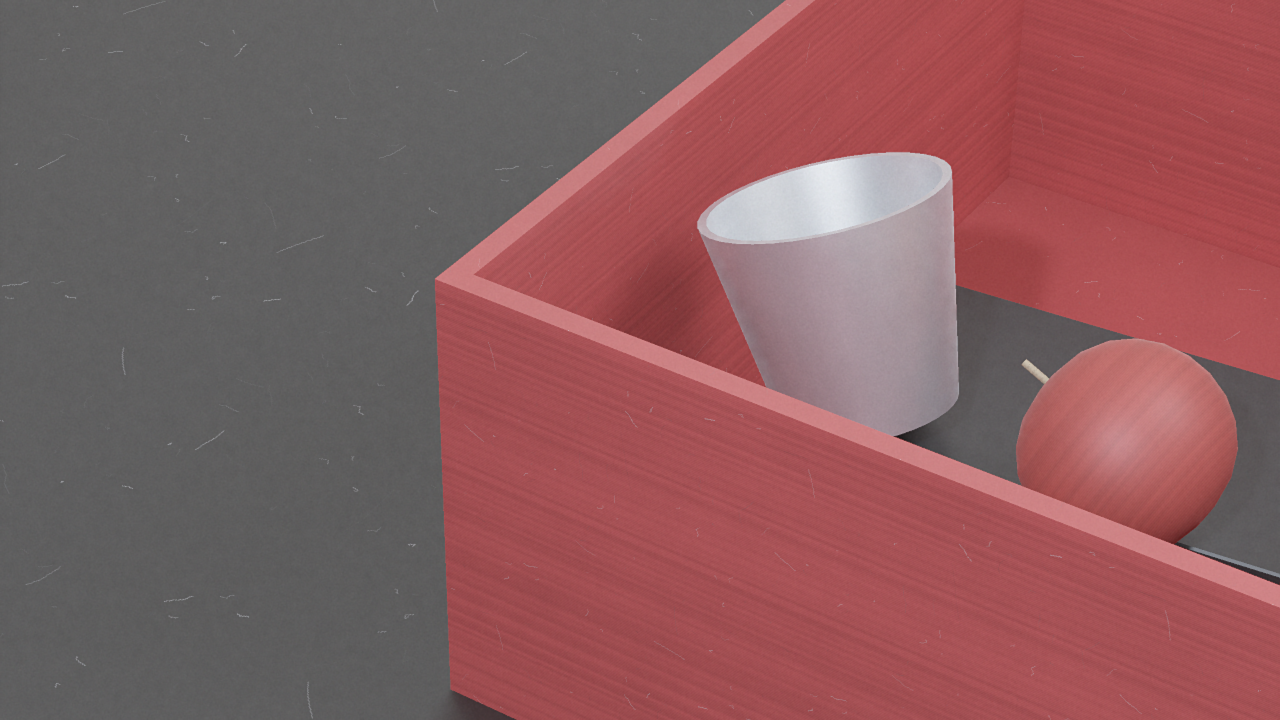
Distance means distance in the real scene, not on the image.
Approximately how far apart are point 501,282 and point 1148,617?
239mm

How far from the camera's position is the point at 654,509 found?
0.970 m

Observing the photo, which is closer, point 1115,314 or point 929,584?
point 929,584

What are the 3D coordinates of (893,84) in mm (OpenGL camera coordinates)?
(97, 105, -1200)

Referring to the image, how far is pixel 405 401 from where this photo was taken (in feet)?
3.959

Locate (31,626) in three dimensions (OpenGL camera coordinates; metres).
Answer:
(-0.213, -0.093, -1.098)

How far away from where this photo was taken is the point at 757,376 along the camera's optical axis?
1182 millimetres

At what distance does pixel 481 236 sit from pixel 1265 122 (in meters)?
0.321

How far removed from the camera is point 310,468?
117.2 centimetres

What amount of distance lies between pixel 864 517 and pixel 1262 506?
7.41 inches

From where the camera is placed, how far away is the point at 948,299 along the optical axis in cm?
102.6

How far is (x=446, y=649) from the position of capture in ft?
3.576

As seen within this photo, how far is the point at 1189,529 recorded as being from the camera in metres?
0.992

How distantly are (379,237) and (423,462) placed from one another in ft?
0.505

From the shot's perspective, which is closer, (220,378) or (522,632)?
(522,632)

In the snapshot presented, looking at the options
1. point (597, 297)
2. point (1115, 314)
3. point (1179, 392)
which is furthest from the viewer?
point (1115, 314)

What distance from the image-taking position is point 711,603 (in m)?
0.977
